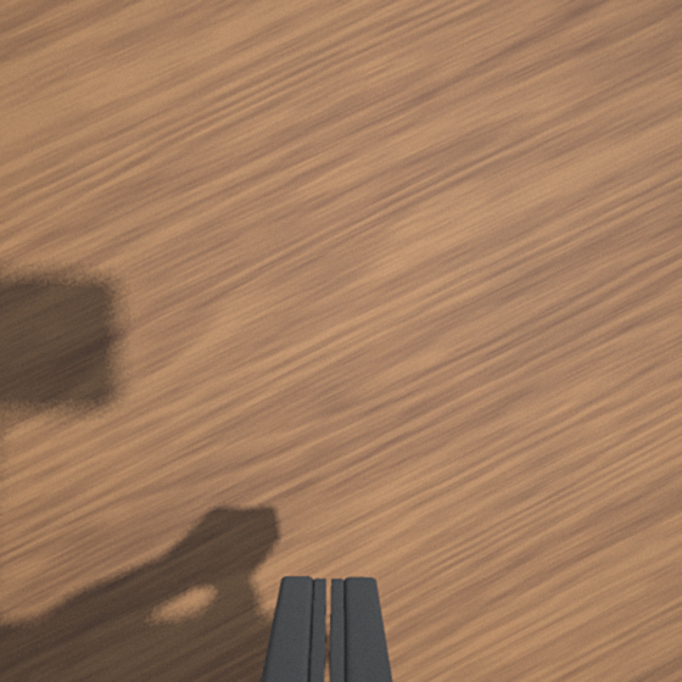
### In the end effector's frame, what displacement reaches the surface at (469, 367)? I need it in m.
0.037 m right / 0.013 m up / 0.066 m forward.

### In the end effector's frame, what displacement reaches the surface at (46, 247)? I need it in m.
0.070 m left / 0.047 m up / 0.065 m forward.

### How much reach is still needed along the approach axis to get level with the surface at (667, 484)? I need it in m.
0.061 m.

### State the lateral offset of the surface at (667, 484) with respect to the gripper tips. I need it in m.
0.096 m right.

